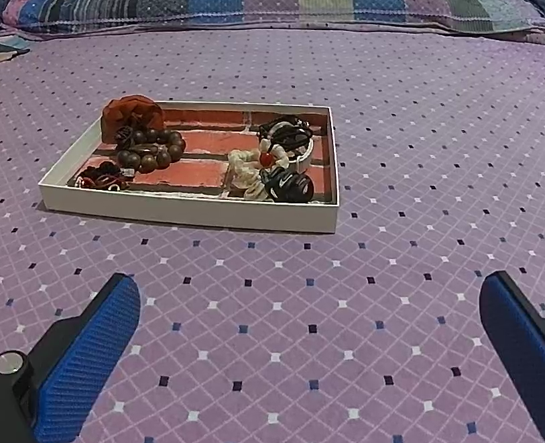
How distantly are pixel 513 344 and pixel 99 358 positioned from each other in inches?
3.78

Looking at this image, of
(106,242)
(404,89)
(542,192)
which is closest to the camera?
(106,242)

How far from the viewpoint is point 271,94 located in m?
0.70

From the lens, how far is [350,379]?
0.28 m

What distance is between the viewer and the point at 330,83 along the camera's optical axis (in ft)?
2.47

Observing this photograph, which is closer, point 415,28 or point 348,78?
point 348,78

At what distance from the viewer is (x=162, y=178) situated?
497 millimetres

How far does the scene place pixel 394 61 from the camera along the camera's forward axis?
90.6 cm

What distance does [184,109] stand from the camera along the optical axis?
0.61 metres

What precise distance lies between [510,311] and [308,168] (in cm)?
44.0

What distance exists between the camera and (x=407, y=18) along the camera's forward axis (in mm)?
1114

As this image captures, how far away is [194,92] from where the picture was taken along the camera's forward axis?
0.71m

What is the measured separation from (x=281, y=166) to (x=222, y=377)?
0.838 ft

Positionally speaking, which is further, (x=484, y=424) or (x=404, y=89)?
(x=404, y=89)

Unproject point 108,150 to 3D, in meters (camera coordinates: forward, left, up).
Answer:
(0.552, 0.235, 0.094)

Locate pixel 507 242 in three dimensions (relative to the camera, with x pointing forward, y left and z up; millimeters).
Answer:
(397, -252, -30)

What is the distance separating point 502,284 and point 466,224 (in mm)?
370

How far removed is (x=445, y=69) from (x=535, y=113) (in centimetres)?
27.0

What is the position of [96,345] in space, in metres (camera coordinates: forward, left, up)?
(0.087, 0.041, -0.030)

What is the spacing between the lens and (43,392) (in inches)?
2.52

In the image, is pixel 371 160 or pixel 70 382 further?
pixel 371 160

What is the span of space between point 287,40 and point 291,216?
76.2cm

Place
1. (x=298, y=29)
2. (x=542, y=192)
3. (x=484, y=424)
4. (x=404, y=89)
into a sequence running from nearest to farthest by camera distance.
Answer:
1. (x=484, y=424)
2. (x=542, y=192)
3. (x=404, y=89)
4. (x=298, y=29)
